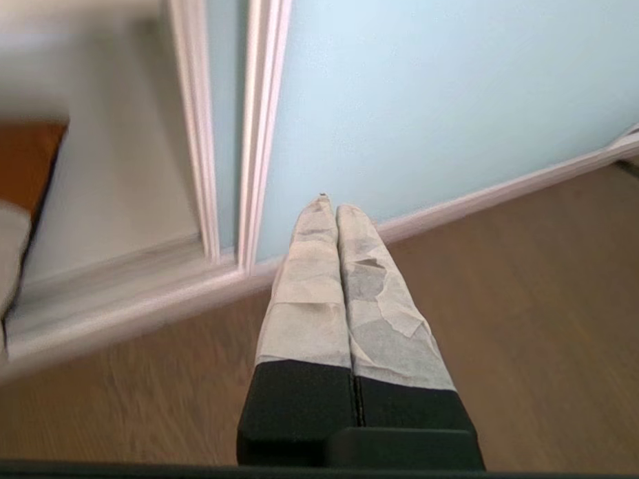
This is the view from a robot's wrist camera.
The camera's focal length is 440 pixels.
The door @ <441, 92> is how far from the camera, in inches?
20.3
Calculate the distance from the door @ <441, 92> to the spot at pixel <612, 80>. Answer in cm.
35.9
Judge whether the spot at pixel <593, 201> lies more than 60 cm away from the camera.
yep
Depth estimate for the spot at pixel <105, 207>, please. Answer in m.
0.728
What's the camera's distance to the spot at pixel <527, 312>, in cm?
90.7
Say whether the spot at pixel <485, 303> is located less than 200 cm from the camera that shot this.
yep
